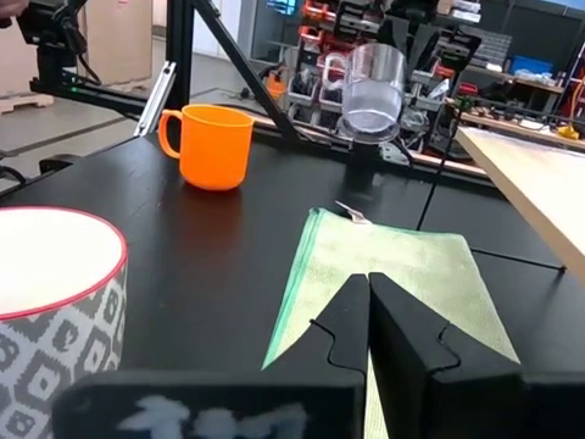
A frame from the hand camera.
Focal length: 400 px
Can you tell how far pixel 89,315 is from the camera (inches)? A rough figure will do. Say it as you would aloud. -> seven inches
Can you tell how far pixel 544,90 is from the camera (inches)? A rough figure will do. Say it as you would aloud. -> one hundred twenty-seven inches
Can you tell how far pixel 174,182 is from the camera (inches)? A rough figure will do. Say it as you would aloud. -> twenty-one inches
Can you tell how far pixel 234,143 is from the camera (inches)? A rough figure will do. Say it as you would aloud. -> nineteen inches
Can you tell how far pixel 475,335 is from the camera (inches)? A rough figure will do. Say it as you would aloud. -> thirteen inches
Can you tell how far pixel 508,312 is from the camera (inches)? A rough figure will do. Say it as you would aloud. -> fifteen inches
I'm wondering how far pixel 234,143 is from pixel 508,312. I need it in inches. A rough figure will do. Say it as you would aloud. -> fourteen inches
